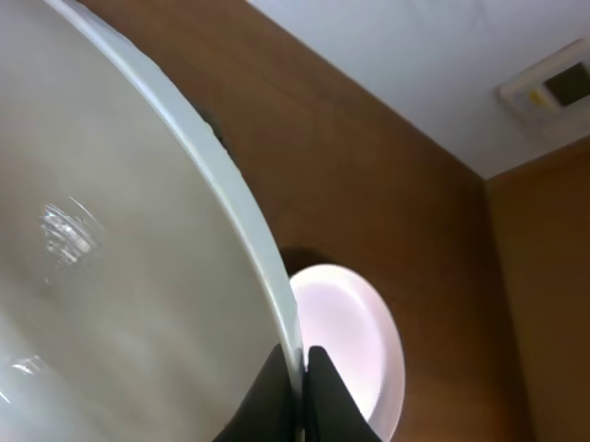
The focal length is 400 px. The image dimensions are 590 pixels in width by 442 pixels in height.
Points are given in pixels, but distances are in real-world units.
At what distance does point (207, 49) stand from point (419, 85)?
0.34 m

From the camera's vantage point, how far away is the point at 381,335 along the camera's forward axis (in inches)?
17.51

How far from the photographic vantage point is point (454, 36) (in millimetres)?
544

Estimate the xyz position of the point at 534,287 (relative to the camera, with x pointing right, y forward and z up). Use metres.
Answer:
(0.410, 0.676, -0.115)

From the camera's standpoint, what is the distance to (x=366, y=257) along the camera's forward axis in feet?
1.60

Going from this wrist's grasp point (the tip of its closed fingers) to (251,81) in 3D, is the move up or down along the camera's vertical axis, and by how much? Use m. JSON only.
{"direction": "up", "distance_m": 0.198}

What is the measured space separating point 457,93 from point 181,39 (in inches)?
17.11

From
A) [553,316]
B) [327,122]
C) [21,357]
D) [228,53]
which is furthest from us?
[553,316]

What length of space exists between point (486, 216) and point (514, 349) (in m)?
0.25

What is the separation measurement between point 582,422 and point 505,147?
45.9 cm

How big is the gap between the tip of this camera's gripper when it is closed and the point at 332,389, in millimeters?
26

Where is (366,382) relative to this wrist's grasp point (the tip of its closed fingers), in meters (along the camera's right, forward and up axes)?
(0.074, 0.319, -0.134)

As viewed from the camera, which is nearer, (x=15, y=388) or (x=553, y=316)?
(x=15, y=388)

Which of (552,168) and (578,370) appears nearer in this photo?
(578,370)

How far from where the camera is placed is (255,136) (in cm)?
43.8

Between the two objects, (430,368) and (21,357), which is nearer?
(21,357)

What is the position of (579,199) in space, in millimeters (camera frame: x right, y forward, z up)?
(485, 671, 37)

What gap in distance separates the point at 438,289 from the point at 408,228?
9.5 centimetres

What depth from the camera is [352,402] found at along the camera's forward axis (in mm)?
67

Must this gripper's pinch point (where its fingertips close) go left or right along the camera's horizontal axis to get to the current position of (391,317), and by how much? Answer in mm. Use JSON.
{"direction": "right", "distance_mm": 108}

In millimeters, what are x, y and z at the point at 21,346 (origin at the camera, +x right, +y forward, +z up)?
(-96, 140, -44)

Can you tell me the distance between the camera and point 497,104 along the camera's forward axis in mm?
646

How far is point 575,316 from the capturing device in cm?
61.8

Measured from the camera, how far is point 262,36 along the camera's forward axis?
1.673ft

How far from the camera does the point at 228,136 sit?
413 millimetres

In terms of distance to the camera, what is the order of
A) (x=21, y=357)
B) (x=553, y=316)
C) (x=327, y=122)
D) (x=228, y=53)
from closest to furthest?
(x=21, y=357) < (x=228, y=53) < (x=327, y=122) < (x=553, y=316)

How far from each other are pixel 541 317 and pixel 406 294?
30.3 cm
